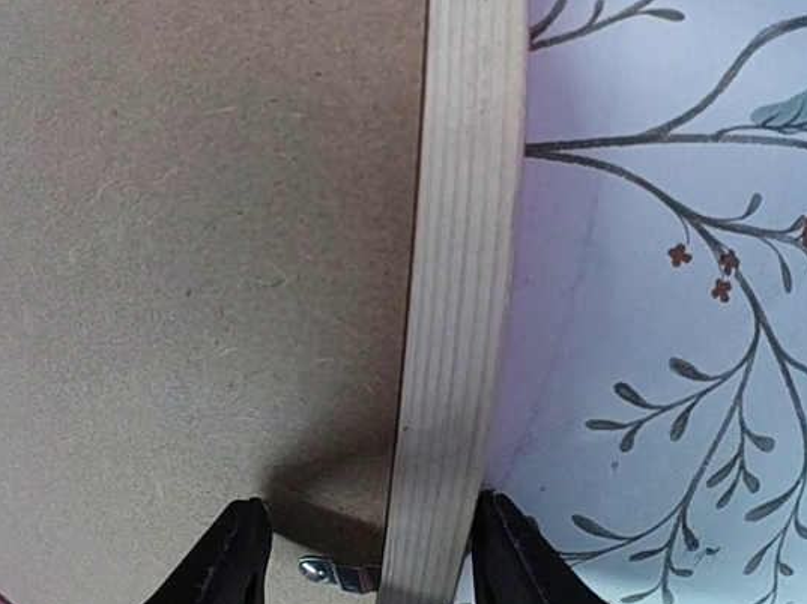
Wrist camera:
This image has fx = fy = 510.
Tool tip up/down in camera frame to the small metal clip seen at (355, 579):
Down
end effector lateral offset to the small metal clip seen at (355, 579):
Left: 0.1 in
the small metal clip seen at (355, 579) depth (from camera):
4.0 in
